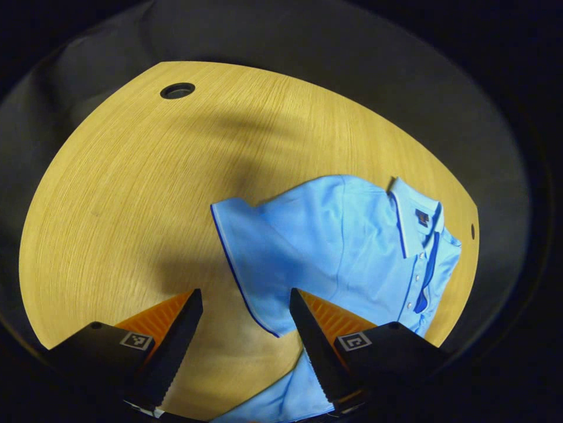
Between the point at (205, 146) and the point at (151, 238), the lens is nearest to the point at (151, 238).
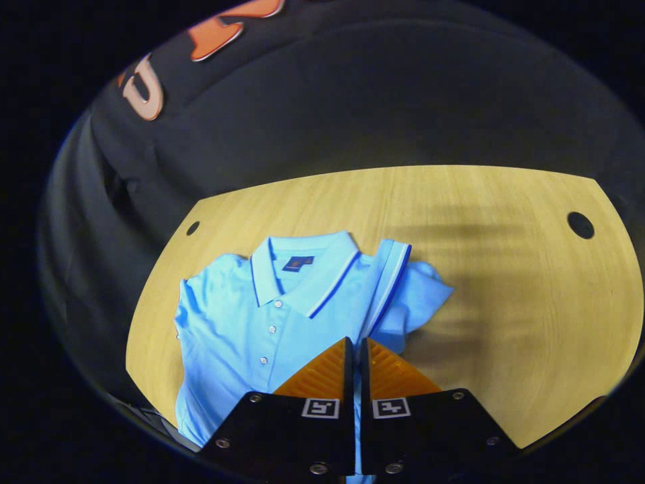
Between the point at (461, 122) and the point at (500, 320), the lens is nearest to the point at (500, 320).
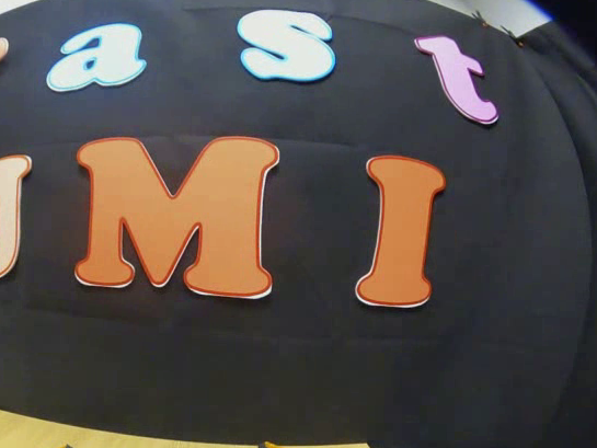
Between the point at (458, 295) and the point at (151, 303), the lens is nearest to the point at (151, 303).
